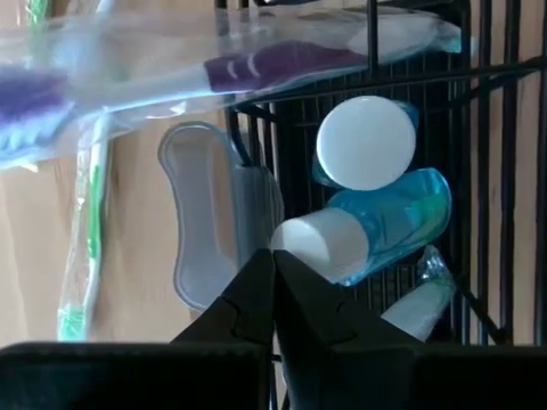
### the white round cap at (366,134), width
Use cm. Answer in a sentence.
Edge to edge, the white round cap at (366,134) spans 2.3 cm.

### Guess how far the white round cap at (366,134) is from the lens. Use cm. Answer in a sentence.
The photo places the white round cap at (366,134) at a depth of 9.0 cm.

